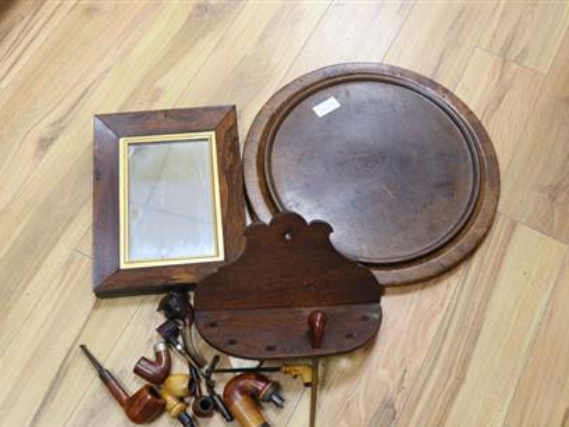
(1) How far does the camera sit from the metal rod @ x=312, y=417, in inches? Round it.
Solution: 56 in
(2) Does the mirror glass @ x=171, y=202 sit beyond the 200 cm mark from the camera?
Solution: no
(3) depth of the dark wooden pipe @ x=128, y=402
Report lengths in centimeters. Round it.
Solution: 142 cm
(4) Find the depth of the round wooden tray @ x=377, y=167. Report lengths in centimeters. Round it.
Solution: 156 cm
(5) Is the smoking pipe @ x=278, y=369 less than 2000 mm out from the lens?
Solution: yes
